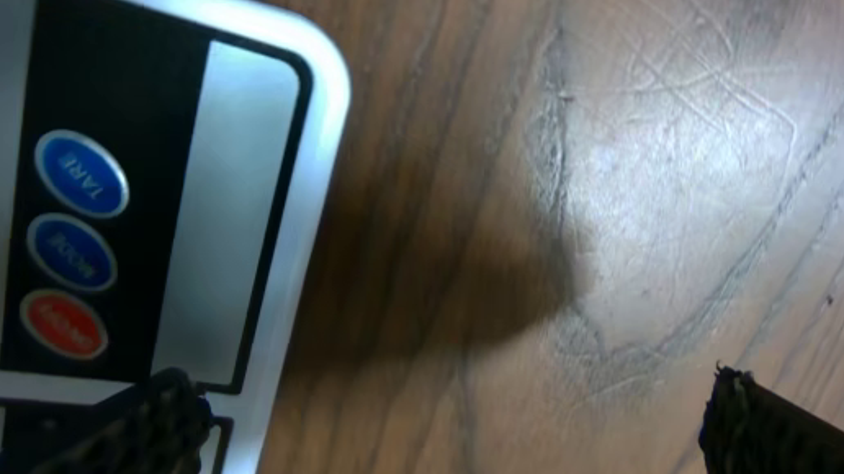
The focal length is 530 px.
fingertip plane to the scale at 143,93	1.3 centimeters.
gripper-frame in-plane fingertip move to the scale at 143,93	Left 5.0 centimeters / up 5.3 centimeters.
